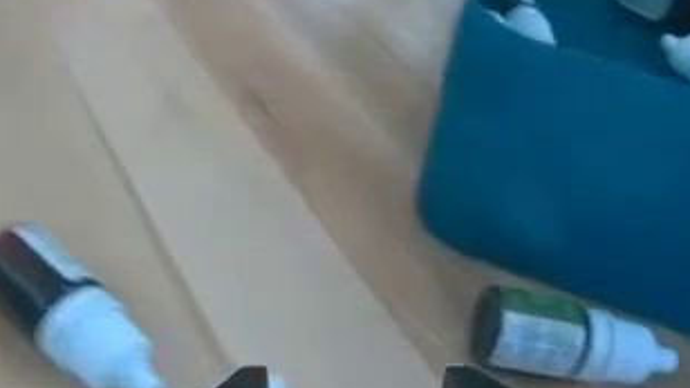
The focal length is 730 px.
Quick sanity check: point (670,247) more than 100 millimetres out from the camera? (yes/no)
Yes
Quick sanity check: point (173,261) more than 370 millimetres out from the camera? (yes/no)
No
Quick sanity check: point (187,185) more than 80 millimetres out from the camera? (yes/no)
Yes
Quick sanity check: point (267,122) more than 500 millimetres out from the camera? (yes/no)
No
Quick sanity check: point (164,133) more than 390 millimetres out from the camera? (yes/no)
No
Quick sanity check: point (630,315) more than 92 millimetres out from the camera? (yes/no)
Yes
